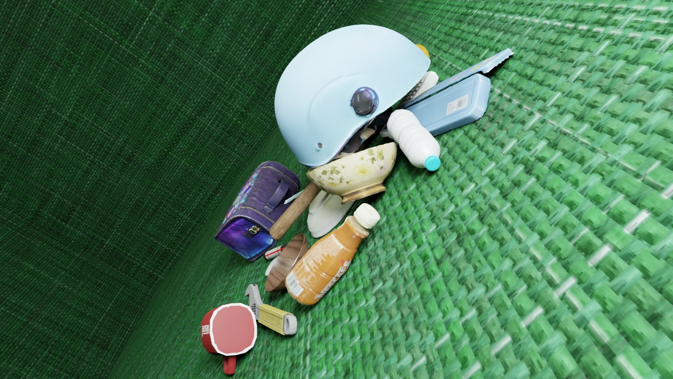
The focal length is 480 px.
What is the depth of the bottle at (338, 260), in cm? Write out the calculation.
Edge pixels: (374, 208), (293, 298)
Actual size across the view ≈ 16.9 cm
Apparent size = √((374 − 293)² + (298 − 208)²) = 121 px
Depth = focal length × actual size ÷ apparent size = 480 × 16.9 ÷ 121 = 67.0 cm
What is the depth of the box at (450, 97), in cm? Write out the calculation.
Edge pixels: (400, 108), (512, 50)
Actual size across the view ≈ 18.3 cm
Apparent size = √((512 − 400)² + (108 − 50)²) = 126 px
Depth = focal length × actual size ÷ apparent size = 480 × 18.3 ÷ 126 = 69.7 cm
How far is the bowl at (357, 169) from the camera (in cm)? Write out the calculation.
Edge pixels: (308, 179), (397, 149)
Actual size across the view ≈ 14.1 cm
Apparent size = √((397 − 308)² + (179 − 149)²) = 94 px
Depth = focal length × actual size ÷ apparent size = 480 × 14.1 ÷ 94 = 72.0 cm
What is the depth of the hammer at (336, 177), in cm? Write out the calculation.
Edge pixels: (276, 239), (392, 143)
Actual size across the view ≈ 27.3 cm
Apparent size = √((392 − 276)² + (239 − 143)²) = 151 px
Depth = focal length × actual size ÷ apparent size = 480 × 27.3 ÷ 151 = 86.8 cm
